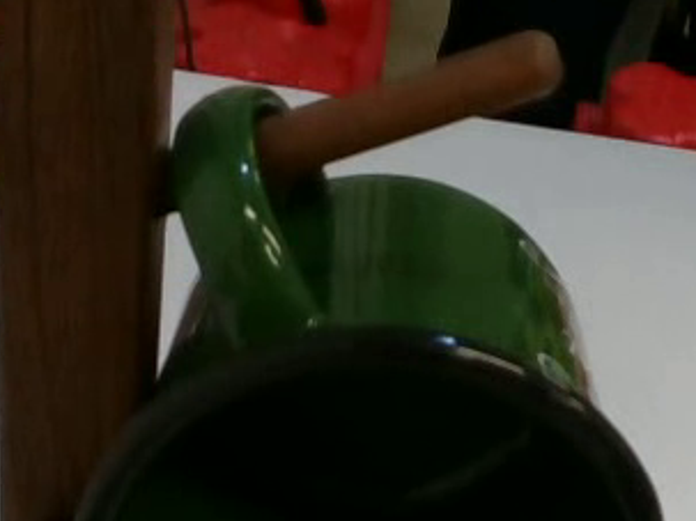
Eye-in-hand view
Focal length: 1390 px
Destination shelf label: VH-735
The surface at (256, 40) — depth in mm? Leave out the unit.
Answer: 1074
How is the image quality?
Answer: The image is dim and somewhat blurry.
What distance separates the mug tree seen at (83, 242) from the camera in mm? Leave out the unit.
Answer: 216
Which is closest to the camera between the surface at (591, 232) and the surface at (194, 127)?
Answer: surface at (194, 127)
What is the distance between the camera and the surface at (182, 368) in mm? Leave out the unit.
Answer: 213
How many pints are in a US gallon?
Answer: 8 pints
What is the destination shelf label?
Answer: VH-735
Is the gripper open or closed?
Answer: Can't tell, no gripper visible
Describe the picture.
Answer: A shiny green mug hangs by its handle on a wooden peg sticking out from a post, with a white surface and red objects behind it.
